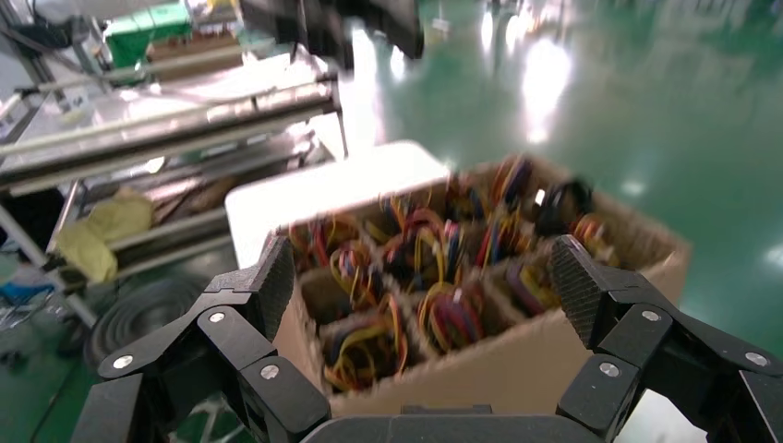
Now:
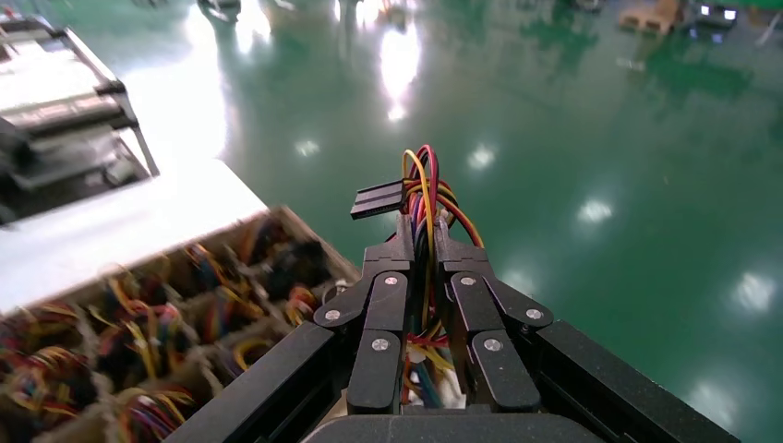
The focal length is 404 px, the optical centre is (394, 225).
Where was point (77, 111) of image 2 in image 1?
[297, 99]
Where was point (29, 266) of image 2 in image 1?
[261, 216]
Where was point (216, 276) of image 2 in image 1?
[480, 206]
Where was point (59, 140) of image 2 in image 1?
[281, 123]
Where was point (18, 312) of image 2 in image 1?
[321, 213]
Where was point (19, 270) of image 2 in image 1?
[255, 219]
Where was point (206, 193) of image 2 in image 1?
[401, 169]
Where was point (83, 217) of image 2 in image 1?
[298, 182]
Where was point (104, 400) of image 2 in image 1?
[399, 296]
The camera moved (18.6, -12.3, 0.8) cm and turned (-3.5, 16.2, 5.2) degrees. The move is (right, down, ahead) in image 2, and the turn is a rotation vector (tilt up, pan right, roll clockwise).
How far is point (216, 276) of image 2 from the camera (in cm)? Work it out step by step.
Same point in image 1: (480, 206)
Lens distortion: small
Corrected for the turn = (480, 206) rotated by (3.5, -16.2, -5.2) degrees = (362, 179)
Disparity in x = 362 - 216 = 146 px
Pixels from centre = 362 - 394 = -32 px
Depth = (focal length * move right - pixels from centre * move ahead) / disparity = (404 * 18.6 - (-32) * 0.8) / 146 = (7514.4 - (-25.6)) / 146 = 7540 / 146 = 51.6 cm
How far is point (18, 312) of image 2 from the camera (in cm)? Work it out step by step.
Same point in image 1: (321, 213)
Lens distortion: small
Corrected for the turn = (321, 213) rotated by (3.5, -16.2, -5.2) degrees = (191, 199)
Disparity in x = 191 - 18 = 173 px
Pixels from centre = 191 - 394 = -203 px
Depth = (focal length * move right - pixels from centre * move ahead) / disparity = (404 * 18.6 - (-203) * 0.8) / 173 = (7514.4 - (-162.4)) / 173 = 7676.8 / 173 = 44.4 cm
